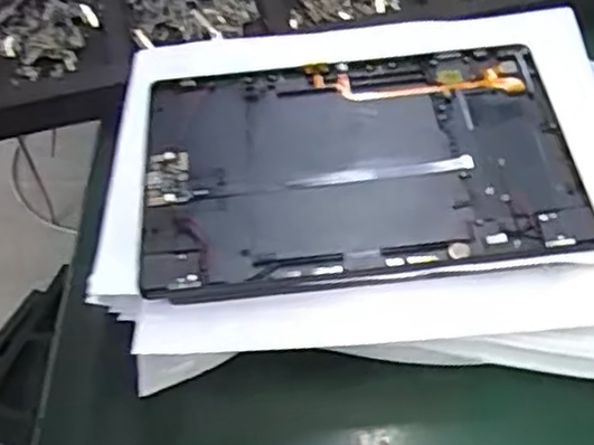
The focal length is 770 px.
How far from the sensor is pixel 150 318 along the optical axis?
15.48 inches

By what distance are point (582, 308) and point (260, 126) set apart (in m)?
0.208

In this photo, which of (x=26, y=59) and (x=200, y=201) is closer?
(x=200, y=201)

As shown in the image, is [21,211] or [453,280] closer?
[453,280]

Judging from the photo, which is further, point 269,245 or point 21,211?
point 21,211

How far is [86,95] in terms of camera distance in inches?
21.17

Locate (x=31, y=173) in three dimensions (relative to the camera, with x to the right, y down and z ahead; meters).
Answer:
(-0.480, -0.089, 1.444)

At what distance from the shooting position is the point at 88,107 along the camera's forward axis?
0.545 m

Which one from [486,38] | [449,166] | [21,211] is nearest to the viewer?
[449,166]

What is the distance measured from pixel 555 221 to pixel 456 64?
0.426ft

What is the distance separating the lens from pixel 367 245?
0.397 m

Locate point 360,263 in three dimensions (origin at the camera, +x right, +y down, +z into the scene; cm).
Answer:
(3.3, 2.1, 39.2)

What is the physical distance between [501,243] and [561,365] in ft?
0.222

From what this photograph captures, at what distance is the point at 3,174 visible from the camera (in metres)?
1.471

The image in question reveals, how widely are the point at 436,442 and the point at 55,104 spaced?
0.340 m

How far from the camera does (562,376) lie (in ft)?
1.273

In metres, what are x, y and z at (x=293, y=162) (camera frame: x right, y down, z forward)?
(-0.002, -0.034, 0.435)

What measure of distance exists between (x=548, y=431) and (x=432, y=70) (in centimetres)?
21.9

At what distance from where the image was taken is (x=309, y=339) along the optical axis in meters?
0.377

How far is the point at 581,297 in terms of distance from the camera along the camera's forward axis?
37.3cm

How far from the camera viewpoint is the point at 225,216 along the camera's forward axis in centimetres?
42.1

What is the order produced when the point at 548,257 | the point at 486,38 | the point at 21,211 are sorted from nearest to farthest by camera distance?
1. the point at 548,257
2. the point at 486,38
3. the point at 21,211

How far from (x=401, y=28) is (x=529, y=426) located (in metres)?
0.259
